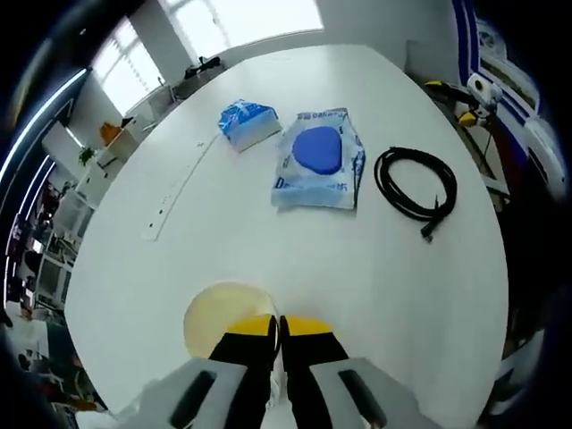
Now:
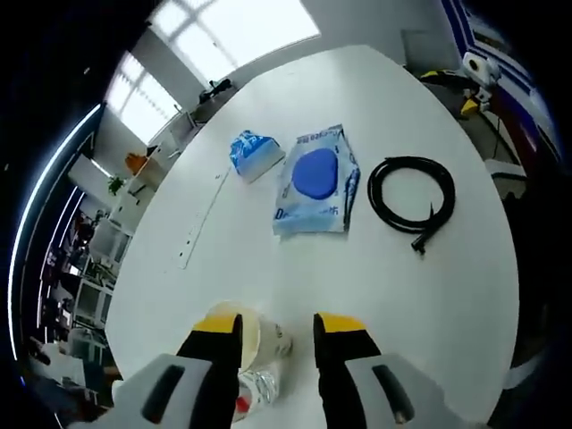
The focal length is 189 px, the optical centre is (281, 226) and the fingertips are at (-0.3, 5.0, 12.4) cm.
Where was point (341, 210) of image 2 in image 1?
[350, 187]
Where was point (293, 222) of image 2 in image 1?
[296, 194]
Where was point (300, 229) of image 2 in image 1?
[303, 201]
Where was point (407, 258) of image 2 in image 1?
[415, 243]
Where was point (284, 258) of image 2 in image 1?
[282, 233]
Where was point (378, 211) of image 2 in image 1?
[386, 194]
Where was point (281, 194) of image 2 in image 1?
[282, 163]
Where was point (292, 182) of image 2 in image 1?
[293, 154]
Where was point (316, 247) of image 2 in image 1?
[320, 222]
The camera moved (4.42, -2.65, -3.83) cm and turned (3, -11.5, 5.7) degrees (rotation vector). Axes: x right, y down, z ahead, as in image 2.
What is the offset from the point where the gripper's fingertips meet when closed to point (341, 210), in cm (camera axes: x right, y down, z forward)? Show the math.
Match in image 1: (350, 187)
Lens distortion: small
With the camera's turn undone = (350, 187) rotated by (-3, 11.5, -5.7) degrees = (392, 185)
Shift in x = 392 - 341 = 51 px
Pixels from centre = 392 - 281 = 111 px
Depth = (focal length * move right - pixels from centre * move ahead) / shift = (189 * 4.42 - 111 * (-3.83)) / 51 = (835.38 - (-425.13)) / 51 = 1260.51 / 51 = 24.7 cm
Right of the camera: about 8.0 cm
Down from the camera: about -2.2 cm
Offset = (right, down, depth) - fingertips = (8.0, -2.2, 24.7) - (-0.3, 5.0, 12.4) = (8.3, -7.2, 12.3) cm
If I closed now, would that point be between the fingertips? no
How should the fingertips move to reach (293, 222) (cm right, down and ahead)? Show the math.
Match in image 1: (296, 194)
Lens distortion: small
With the camera's turn undone = (296, 194) rotated by (-3, 11.5, -5.7) degrees = (332, 200)
Shift in x = 332 - 293 = 39 px
Pixels from centre = 332 - 281 = 51 px
Depth = (focal length * move right - pixels from centre * move ahead) / shift = (189 * 4.42 - 51 * (-3.83)) / 39 = (835.38 - (-195.33)) / 39 = 1030.71 / 39 = 26.4 cm
Right of the camera = (x - centre x) * depth / focal length = (293 - 281) * 26.4 / 189 = 1.7 cm
Down from the camera = (y - centre y) * depth / focal length = (222 - 226) * 26.4 / 189 = -0.6 cm
Offset = (right, down, depth) - fingertips = (1.7, -0.6, 26.4) - (-0.3, 5.0, 12.4) = (2.0, -5.6, 14.0) cm
If I closed now, would that point be between the fingertips? no
